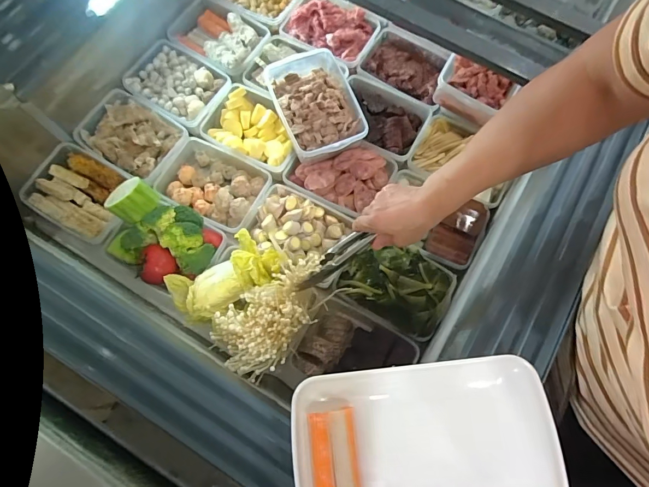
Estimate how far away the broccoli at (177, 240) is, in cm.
60.4
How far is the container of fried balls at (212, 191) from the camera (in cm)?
67.1
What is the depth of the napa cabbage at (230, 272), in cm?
57.0
